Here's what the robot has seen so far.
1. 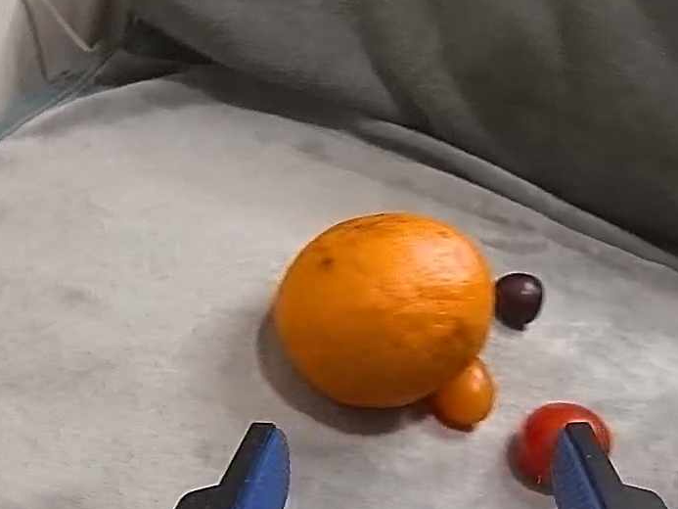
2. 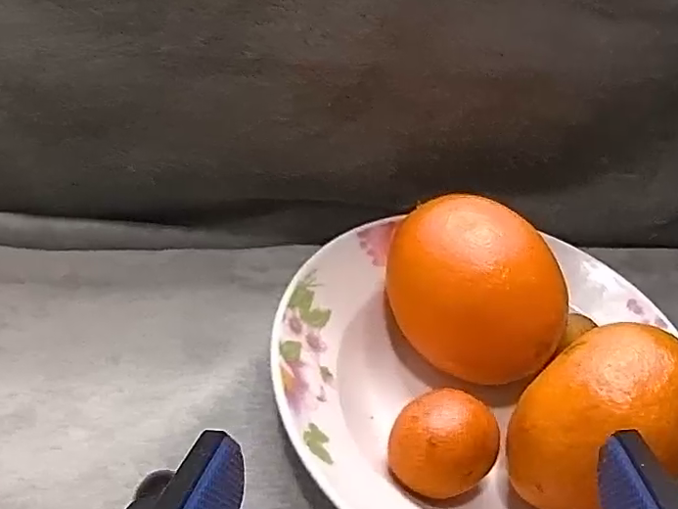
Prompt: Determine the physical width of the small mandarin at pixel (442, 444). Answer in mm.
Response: 34 millimeters.

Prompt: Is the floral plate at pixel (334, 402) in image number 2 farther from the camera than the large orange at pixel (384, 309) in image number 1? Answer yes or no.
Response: Yes.

